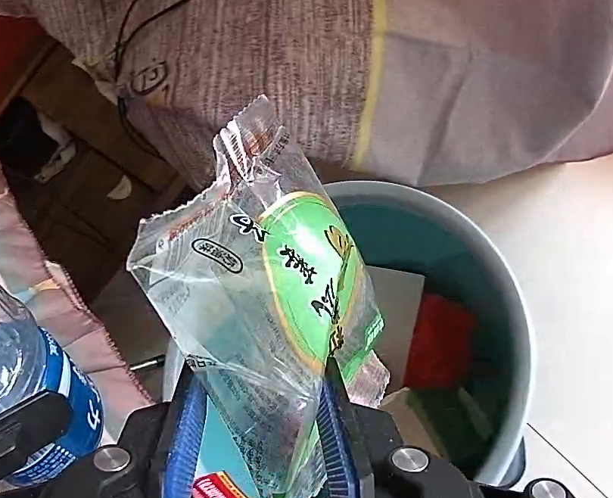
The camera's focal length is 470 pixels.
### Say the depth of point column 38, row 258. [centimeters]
36.1

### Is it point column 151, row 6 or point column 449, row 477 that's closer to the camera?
point column 449, row 477

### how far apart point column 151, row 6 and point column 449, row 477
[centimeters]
46.5

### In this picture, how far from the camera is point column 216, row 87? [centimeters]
34.1

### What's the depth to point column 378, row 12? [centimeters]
31.7

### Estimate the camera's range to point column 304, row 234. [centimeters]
12.2

